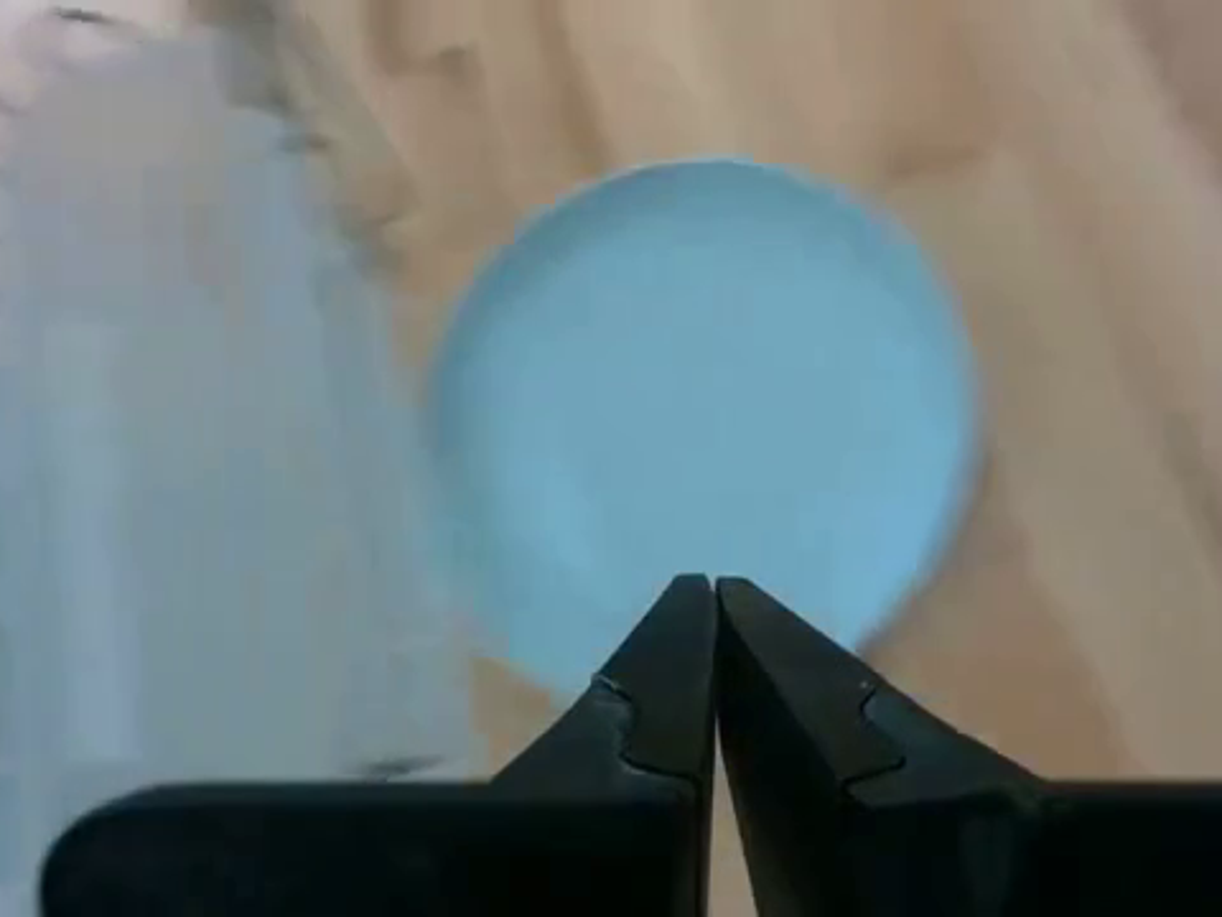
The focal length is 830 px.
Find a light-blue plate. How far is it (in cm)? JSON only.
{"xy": [701, 403], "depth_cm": 28.3}
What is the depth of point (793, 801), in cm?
7.0
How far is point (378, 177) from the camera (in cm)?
34.9
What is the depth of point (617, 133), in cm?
32.0
